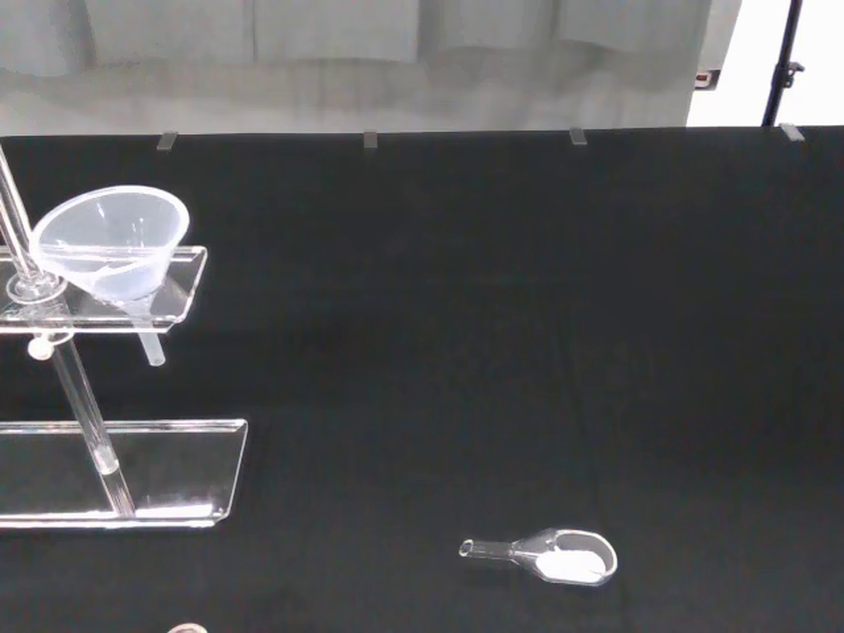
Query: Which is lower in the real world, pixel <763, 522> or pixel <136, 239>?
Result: Pixel <763, 522>.
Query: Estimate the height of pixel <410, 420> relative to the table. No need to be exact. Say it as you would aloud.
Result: Zero centimetres.
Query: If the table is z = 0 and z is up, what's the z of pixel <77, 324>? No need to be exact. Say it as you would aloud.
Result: Eighteen centimetres.
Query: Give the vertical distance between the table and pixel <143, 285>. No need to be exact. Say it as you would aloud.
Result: Twenty centimetres.
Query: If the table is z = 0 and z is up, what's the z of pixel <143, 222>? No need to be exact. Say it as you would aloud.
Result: Twenty-one centimetres.
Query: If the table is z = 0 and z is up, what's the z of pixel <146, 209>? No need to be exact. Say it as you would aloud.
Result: Twenty-two centimetres.
